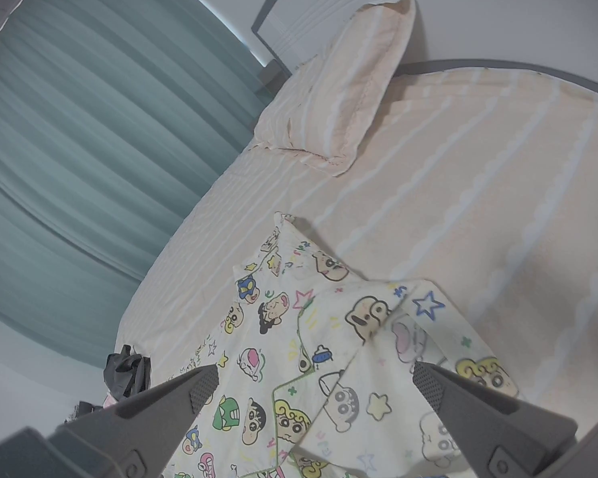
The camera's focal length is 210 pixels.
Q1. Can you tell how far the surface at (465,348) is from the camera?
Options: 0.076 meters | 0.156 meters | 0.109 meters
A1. 0.109 meters

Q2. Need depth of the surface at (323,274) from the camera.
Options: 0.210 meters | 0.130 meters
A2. 0.210 meters

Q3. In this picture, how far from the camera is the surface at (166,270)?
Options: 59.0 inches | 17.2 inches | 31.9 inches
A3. 31.9 inches

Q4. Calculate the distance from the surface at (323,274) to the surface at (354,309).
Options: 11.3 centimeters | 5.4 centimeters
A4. 5.4 centimeters

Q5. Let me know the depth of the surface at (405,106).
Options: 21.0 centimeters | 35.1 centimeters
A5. 35.1 centimeters

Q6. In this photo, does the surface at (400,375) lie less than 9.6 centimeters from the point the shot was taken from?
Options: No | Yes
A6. No

